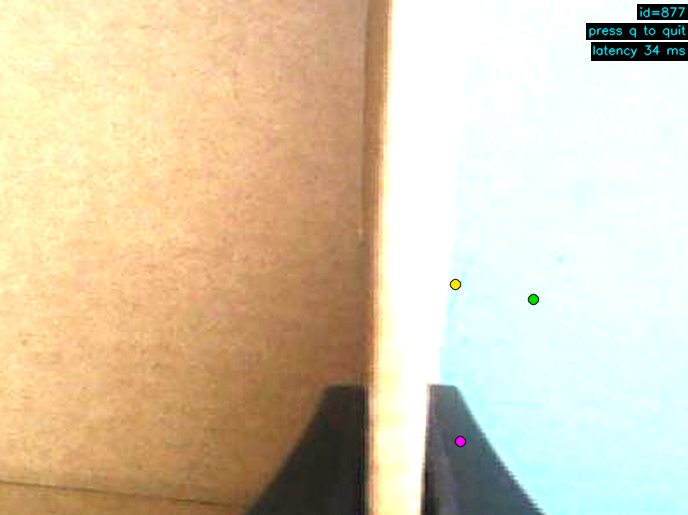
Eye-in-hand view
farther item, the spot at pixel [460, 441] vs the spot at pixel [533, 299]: The spot at pixel [533, 299]
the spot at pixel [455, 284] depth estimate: 30 cm
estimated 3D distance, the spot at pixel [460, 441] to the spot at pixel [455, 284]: 20 cm
